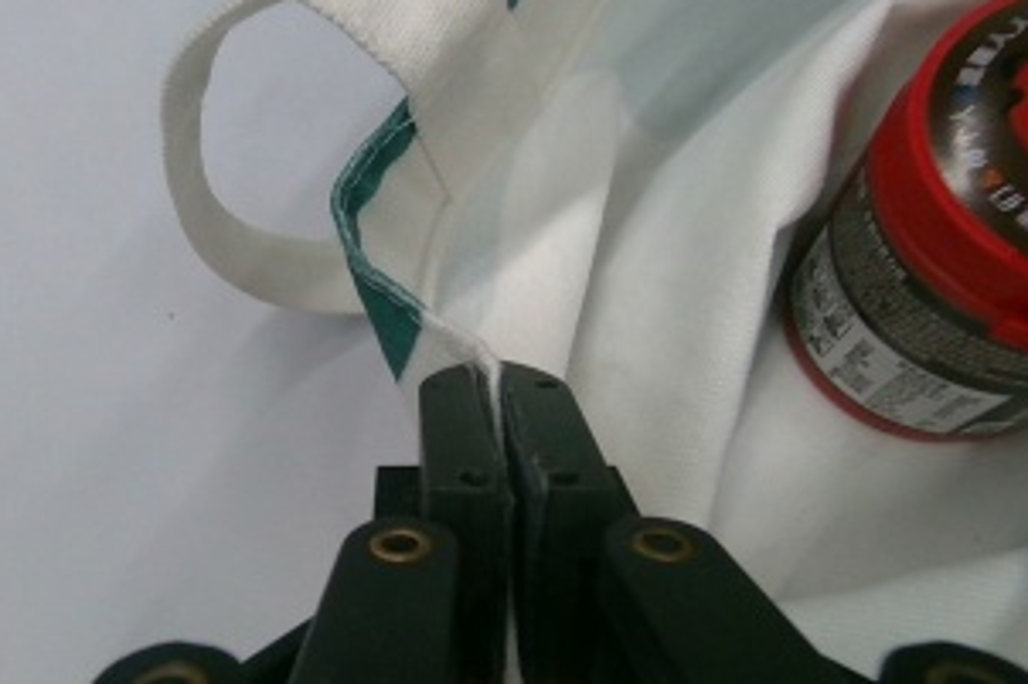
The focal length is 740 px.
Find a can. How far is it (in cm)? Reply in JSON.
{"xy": [961, 287], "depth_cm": 12.2}
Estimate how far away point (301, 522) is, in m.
0.193
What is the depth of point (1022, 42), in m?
0.123
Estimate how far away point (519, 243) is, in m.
0.168
